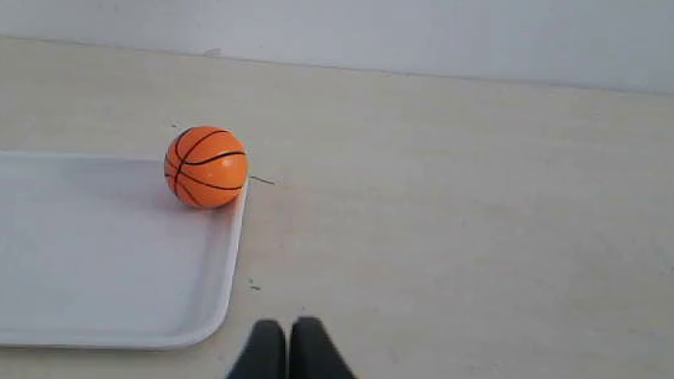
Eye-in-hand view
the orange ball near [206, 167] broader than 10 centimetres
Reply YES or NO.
NO

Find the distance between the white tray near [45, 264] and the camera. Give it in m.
About 0.400 metres from the camera.

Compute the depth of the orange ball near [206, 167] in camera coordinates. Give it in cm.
Approximately 41.4 centimetres.

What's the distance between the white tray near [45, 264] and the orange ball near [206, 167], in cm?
Estimated: 12.3 centimetres.

